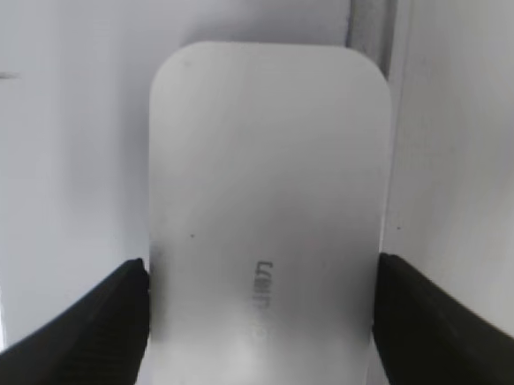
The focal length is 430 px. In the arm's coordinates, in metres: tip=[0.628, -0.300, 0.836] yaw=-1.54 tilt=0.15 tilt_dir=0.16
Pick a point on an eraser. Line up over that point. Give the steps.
Eraser: at (267, 230)
Going straight down, the gripper lands at: (260, 286)
Offset right in the picture: about 0.002 m
Offset up in the picture: about 0.021 m
Picture right, in the arm's axes = (cos(yaw), sin(yaw)) = (cos(-1.54), sin(-1.54)) = (0.031, -1.000)
Picture up, in the arm's axes = (-sin(yaw), cos(yaw)) = (1.000, 0.031)
Move = offset right * picture right + offset up * picture up = 0.002 * (0.031, -1.000) + 0.021 * (1.000, 0.031) = (0.021, -0.001) m
New position = tip + move = (0.628, -0.300) + (0.021, -0.001) = (0.649, -0.301) m
Length of the move = sqrt(0.021^2 + (-0.001)^2) = 0.021 m
Lined up before moving (within 0.02 m)? 0.021 >= 0.02, so no
